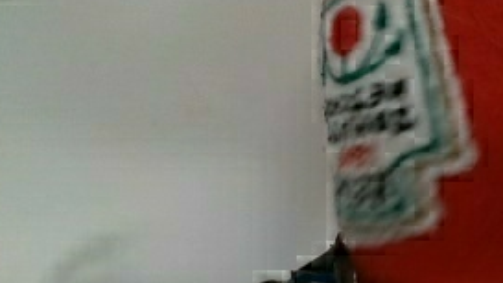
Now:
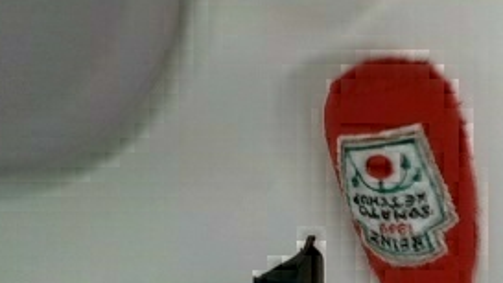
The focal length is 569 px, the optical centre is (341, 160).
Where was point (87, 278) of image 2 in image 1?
out of view
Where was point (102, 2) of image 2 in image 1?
out of view
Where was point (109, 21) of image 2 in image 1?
out of view
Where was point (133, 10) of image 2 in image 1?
out of view
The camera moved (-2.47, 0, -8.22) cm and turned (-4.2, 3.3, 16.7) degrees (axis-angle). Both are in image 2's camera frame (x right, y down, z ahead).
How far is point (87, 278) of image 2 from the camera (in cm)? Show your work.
In image 1: out of view, so can't triangulate
Depth by eye ≈ 30.1 cm
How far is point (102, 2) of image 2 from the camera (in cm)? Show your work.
In image 1: out of view, so can't triangulate
Depth by eye ≈ 28.4 cm
